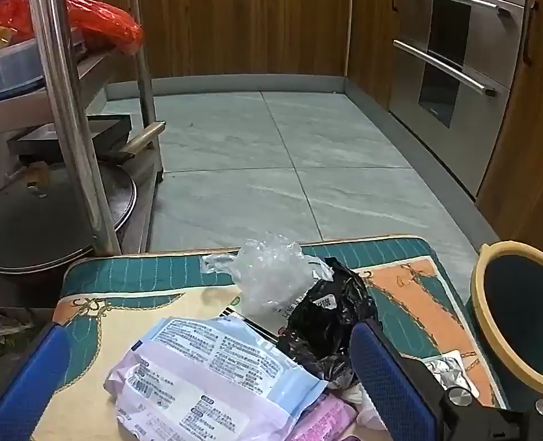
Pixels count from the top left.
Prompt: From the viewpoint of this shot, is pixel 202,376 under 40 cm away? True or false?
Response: True.

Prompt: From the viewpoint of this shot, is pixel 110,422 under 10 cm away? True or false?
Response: False.

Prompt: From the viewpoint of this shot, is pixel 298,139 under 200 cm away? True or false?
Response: True.

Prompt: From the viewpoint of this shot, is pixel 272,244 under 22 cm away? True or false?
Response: False.

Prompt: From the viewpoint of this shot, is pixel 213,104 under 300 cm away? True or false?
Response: True.

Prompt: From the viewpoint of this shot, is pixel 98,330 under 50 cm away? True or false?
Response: True.

